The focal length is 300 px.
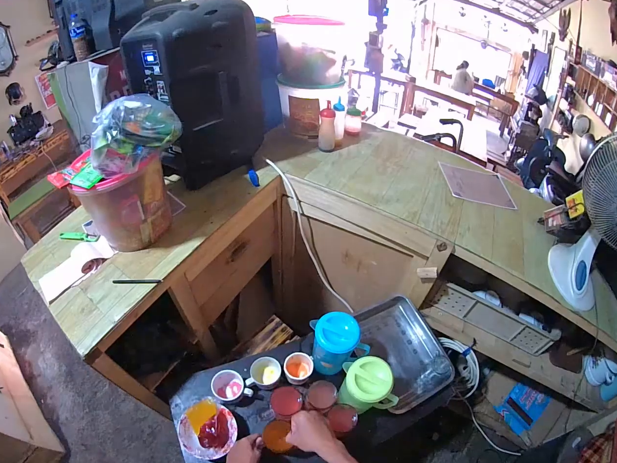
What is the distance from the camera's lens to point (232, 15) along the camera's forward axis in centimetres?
61.4

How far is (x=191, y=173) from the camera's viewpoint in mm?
845

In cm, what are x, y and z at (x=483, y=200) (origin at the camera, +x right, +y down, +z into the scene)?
(60.7, -11.3, 90.7)

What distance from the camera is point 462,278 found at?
1009mm

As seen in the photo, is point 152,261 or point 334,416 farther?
point 152,261

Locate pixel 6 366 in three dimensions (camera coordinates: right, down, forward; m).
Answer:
(-1.627, 0.735, 0.877)

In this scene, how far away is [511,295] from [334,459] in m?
1.02

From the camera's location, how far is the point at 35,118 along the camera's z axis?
78.15 inches

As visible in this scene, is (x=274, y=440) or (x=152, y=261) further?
(x=152, y=261)

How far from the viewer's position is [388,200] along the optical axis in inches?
34.70

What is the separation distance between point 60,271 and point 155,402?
47.0cm

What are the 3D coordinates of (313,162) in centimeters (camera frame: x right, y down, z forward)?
(2.2, -23.8, 102.1)

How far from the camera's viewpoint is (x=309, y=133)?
1.03 meters

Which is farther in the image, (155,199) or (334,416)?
(155,199)

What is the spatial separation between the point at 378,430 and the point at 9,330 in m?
2.33

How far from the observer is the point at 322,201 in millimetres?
917

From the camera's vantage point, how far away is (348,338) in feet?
2.22

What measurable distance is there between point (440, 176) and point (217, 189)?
76.1cm

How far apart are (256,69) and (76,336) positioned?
2.767 feet

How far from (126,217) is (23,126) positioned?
300.5 cm

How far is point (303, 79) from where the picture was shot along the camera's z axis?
91.7cm
